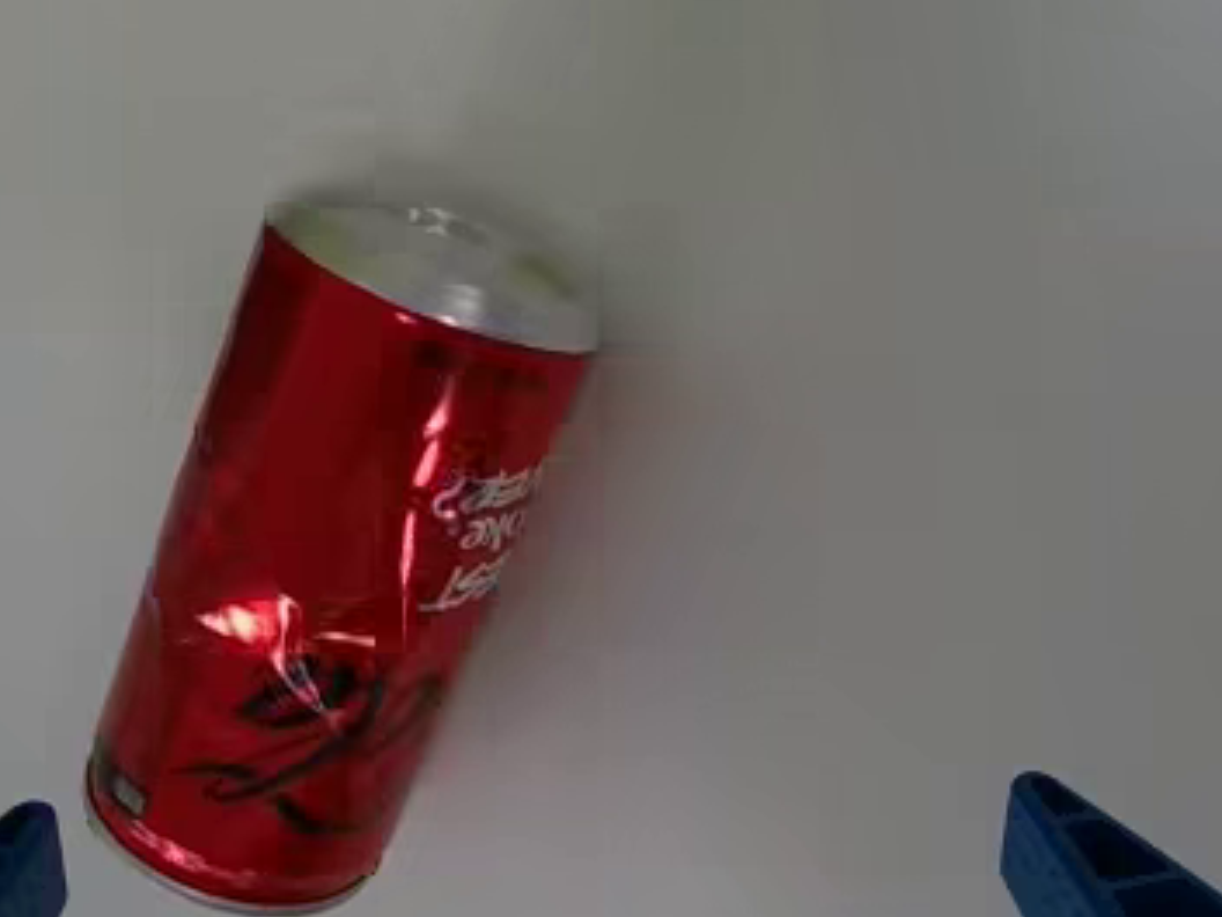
| the can seen at x=352, y=564 width (real) | 1.9 inches. |
| longest side of the can seen at x=352, y=564 | 4.6 inches. |
